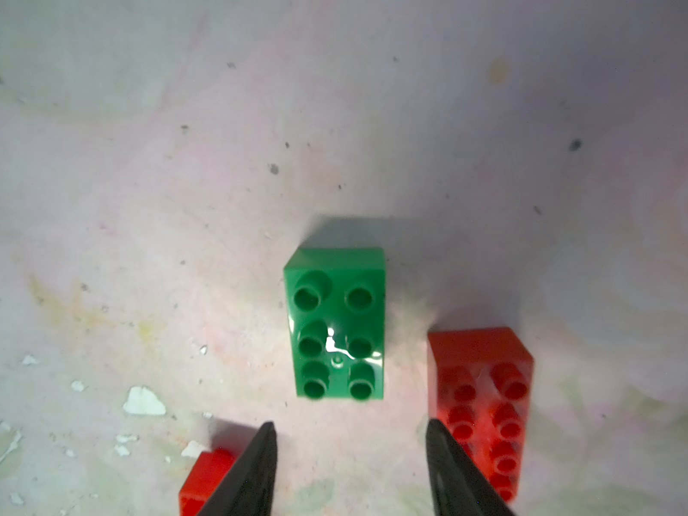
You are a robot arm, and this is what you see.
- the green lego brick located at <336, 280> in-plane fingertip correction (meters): left: 0.003; up: 0.045
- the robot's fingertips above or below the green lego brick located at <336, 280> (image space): below
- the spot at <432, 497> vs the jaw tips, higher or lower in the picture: lower
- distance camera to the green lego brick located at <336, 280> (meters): 0.088
